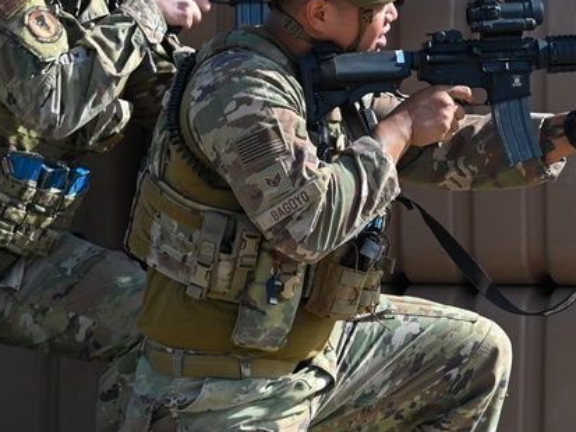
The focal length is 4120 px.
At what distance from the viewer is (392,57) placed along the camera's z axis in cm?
907

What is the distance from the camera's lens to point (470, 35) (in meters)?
10.2

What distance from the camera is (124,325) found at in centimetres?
1009

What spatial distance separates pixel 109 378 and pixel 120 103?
2.30 feet

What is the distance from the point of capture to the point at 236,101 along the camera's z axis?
8793 millimetres

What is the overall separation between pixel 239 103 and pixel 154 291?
0.69m

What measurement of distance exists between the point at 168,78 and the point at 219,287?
1.34 metres

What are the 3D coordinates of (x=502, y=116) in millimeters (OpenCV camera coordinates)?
(488, -226, 9363)

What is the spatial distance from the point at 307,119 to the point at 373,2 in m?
0.30

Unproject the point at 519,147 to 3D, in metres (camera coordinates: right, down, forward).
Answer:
(0.53, -0.16, 9.37)

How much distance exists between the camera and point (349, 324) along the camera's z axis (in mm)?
9599

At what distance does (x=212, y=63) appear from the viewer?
898 cm

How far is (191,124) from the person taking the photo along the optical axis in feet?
29.4

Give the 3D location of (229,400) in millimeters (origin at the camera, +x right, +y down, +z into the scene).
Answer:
(-129, 406, 9055)

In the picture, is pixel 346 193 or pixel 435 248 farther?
pixel 435 248

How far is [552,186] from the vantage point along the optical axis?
33.6ft

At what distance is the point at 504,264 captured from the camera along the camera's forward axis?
408 inches

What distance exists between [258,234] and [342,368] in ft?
2.17

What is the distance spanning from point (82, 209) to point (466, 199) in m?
1.10
